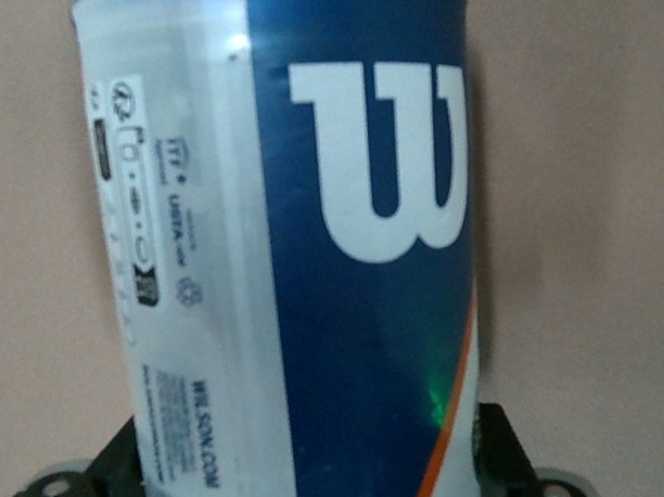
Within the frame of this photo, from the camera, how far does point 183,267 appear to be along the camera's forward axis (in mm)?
92

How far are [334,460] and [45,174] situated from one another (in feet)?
0.388

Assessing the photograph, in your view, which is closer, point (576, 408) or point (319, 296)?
point (319, 296)

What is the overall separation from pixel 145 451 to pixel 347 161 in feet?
0.228

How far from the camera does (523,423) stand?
171 millimetres

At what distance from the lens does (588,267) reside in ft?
0.518

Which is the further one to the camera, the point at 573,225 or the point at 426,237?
the point at 573,225

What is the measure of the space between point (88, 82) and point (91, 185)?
73 millimetres

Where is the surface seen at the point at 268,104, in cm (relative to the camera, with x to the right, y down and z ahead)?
(-0.9, -2.1, 8.4)

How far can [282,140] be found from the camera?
3.36 inches

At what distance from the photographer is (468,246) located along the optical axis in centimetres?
10.9

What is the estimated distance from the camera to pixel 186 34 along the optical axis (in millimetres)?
83

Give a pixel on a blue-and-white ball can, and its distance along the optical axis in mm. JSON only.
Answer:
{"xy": [326, 159], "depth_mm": 87}

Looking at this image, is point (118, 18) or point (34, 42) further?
point (34, 42)

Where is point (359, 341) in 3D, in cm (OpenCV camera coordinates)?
(0.5, 1.5, 9.5)

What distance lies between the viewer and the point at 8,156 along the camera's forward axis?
0.163m

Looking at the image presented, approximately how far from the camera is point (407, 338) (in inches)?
3.88

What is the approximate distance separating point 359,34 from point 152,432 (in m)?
0.078
